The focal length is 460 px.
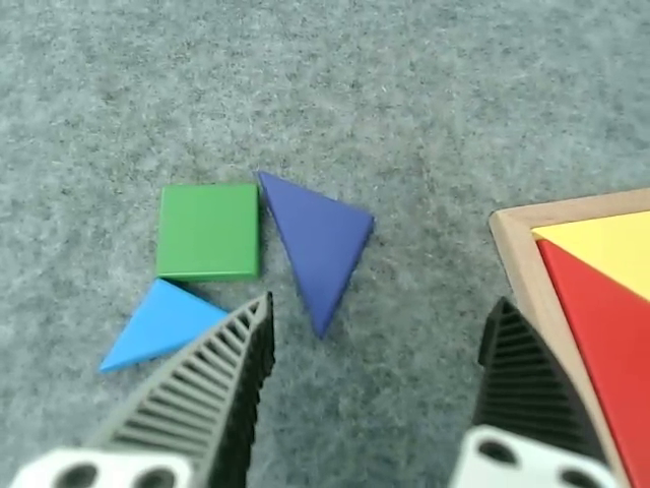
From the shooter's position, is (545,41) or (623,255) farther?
(545,41)

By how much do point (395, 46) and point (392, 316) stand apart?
0.438 feet

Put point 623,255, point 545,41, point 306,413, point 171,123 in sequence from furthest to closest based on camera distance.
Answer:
1. point 545,41
2. point 171,123
3. point 623,255
4. point 306,413

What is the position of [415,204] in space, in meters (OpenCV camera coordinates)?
(0.036, -0.017, 0.184)

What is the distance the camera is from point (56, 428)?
141 millimetres

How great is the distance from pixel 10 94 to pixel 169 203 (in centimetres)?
9.4

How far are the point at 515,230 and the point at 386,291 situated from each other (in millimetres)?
54

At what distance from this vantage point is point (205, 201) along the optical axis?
16.5cm

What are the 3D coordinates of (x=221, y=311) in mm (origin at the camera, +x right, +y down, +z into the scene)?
(-34, 21, 150)

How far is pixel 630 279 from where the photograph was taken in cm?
16.7

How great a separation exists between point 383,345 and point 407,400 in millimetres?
19

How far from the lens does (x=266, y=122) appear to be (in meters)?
0.196

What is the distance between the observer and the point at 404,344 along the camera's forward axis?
0.160 m

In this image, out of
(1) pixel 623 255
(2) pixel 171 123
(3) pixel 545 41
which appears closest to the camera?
(1) pixel 623 255

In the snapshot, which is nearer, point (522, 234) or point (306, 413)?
point (306, 413)

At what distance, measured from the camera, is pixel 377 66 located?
21.4 cm

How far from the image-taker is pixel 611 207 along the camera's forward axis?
0.180m

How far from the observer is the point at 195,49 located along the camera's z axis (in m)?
0.210

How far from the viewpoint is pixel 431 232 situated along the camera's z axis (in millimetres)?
180

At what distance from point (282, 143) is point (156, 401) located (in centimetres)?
12.6

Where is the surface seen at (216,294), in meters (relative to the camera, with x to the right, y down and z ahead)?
(-0.038, 0.017, 0.162)

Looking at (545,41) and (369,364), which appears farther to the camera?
(545,41)

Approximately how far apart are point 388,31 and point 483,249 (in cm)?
12.0
